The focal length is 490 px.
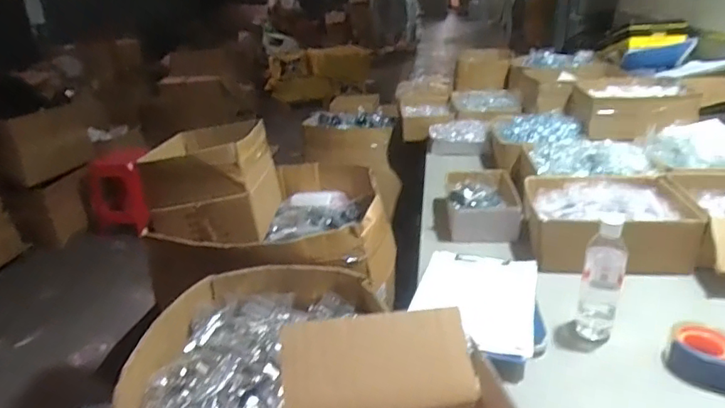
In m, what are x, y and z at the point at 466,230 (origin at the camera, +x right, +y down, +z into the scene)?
(0.254, 0.065, 1.193)

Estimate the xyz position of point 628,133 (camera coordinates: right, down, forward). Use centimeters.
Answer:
(79.4, -21.0, 146.1)

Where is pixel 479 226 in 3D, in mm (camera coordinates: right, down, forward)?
(282, 55, 1183)

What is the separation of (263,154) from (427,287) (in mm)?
588

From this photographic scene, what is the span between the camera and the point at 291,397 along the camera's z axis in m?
0.58

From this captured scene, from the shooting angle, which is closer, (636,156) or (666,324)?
(666,324)

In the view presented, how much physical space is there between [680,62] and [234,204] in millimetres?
1703

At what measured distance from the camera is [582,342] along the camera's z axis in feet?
2.87

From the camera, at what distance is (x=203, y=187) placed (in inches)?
45.10

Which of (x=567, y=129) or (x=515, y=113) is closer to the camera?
(x=567, y=129)

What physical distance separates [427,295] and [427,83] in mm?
1443

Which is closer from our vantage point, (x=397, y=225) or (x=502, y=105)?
(x=502, y=105)

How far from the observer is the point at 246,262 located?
0.99 metres

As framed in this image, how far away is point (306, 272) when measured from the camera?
3.341ft

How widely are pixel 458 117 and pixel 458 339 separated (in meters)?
1.36

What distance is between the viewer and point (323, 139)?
208.4cm

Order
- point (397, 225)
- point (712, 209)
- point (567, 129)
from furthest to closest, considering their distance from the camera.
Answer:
point (397, 225), point (567, 129), point (712, 209)

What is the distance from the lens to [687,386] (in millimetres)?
790

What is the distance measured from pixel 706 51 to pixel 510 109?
2.298 feet

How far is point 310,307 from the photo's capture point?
40.53 inches

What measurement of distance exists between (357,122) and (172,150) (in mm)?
973

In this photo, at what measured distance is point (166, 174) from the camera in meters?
1.14

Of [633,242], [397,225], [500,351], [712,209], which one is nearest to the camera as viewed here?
[500,351]
